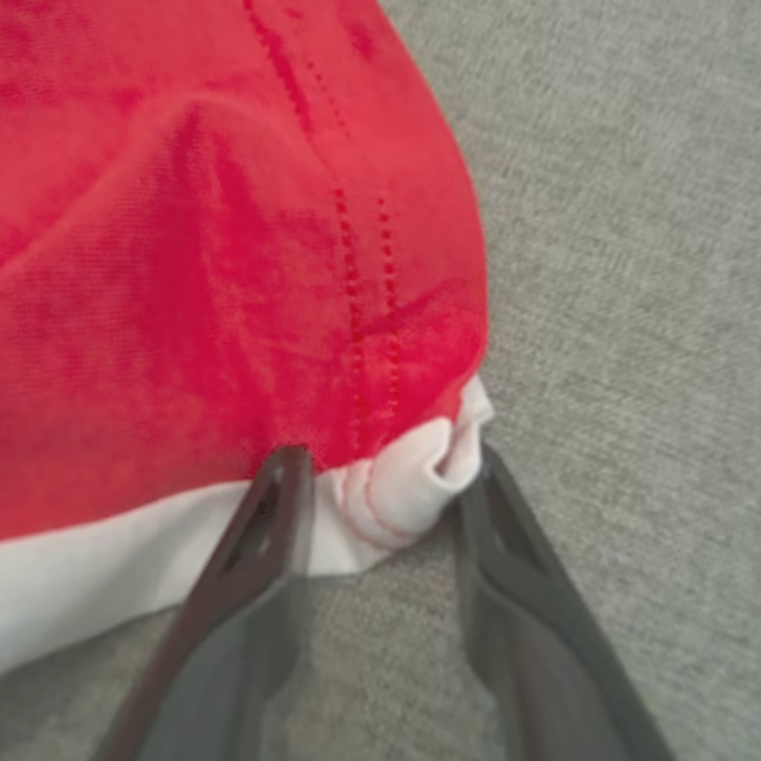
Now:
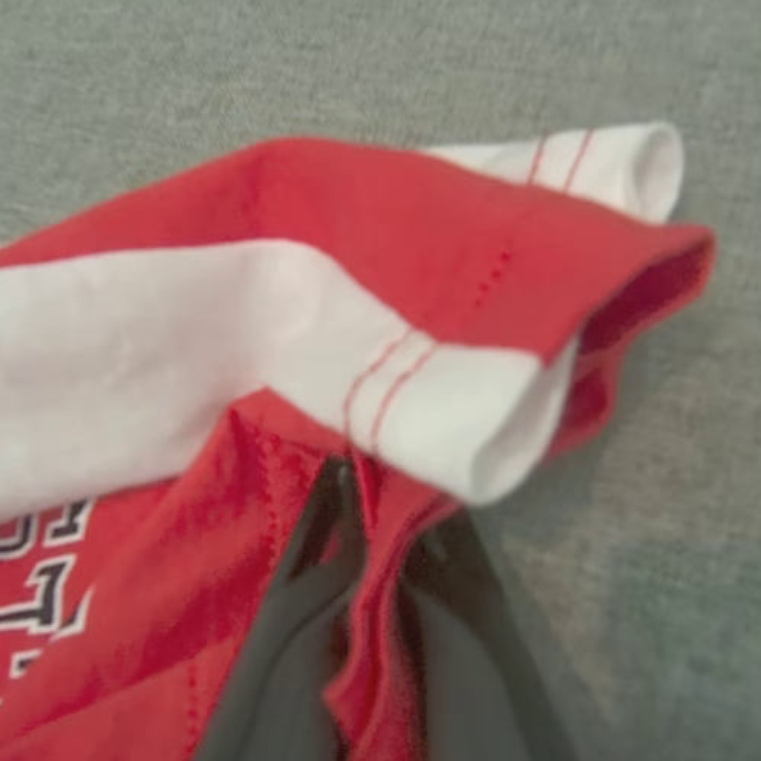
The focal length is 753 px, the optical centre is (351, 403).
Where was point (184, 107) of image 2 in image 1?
out of view
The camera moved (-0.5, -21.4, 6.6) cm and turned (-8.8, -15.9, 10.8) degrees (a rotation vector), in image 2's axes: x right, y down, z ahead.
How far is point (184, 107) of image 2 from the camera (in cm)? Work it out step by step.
Match in image 1: out of view, so can't triangulate
Depth by eye ≈ 14.1 cm
